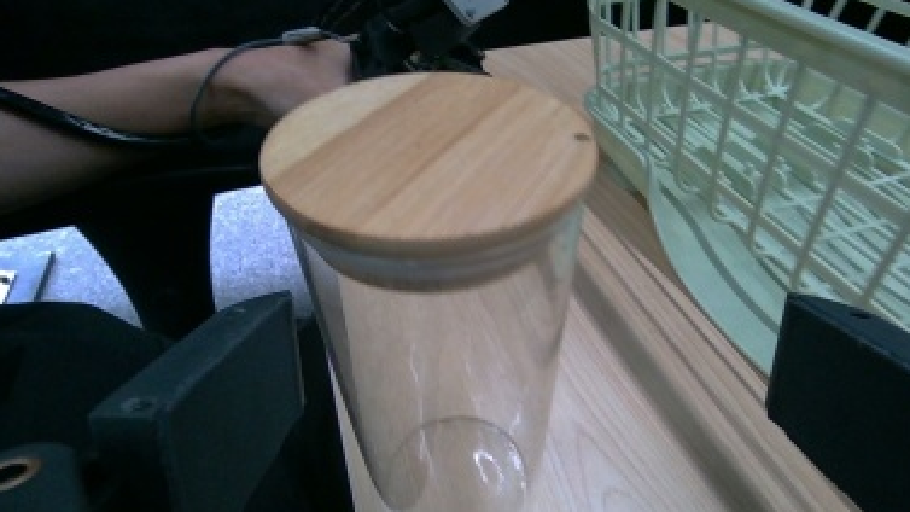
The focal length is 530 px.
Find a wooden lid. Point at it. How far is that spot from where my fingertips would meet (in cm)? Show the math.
Where the fingertips would meet: pixel (528, 315), depth ≈ 11.2 cm
Wooden lid: pixel (428, 160), depth ≈ 10.2 cm
Ahead = object depth - fingertip depth = 10.2 - 11.2 = -1.0 cm
Right of the fingertips ≈ -2.0 cm
Down from the fingertips ≈ -3.1 cm
Distance = sqrt(ahead^2 + right^2 + down^2) = sqrt((-1.0)^2 + (-2.0)^2 + (-3.1)^2) = 3.8 cm
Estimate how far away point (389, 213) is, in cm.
9.0
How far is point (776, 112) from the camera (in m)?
0.390
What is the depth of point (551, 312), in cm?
11.6
